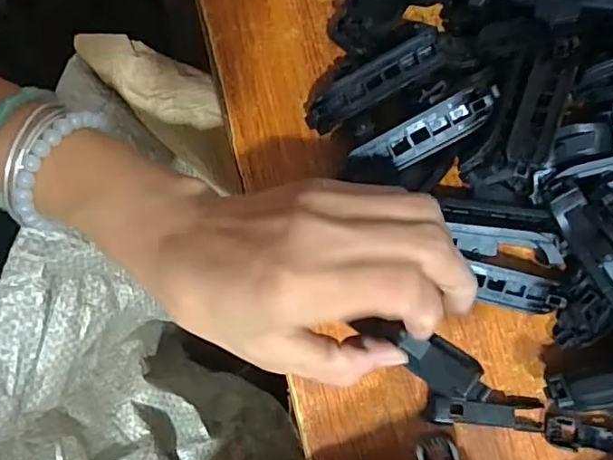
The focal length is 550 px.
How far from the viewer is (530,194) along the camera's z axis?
0.865 ft

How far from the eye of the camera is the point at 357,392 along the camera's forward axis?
256mm

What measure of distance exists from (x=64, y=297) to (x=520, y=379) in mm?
265

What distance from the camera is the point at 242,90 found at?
285 millimetres

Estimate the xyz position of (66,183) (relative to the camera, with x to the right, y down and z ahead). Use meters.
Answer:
(-0.104, -0.020, 0.237)

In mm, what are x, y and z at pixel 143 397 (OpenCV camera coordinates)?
(-117, 120, 395)

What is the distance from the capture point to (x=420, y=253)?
185 mm

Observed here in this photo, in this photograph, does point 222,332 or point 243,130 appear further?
point 243,130

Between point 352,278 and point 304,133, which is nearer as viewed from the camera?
point 352,278

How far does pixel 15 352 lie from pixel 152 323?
15.0 centimetres

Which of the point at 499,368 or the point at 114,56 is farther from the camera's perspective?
the point at 114,56

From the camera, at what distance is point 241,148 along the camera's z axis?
0.28 meters

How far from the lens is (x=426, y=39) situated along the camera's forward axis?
258 mm

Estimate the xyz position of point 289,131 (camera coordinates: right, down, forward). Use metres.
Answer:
(-0.009, -0.050, 0.280)

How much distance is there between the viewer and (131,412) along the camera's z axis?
38.8cm

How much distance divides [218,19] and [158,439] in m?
0.28

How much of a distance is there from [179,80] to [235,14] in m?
0.08

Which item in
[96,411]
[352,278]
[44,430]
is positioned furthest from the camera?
[96,411]

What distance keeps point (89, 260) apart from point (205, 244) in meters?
0.16

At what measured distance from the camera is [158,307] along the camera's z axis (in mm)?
407

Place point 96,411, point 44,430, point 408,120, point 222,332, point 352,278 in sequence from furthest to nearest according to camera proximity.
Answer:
point 96,411, point 44,430, point 408,120, point 222,332, point 352,278

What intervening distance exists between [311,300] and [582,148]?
0.16 m

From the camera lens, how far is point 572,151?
257 mm
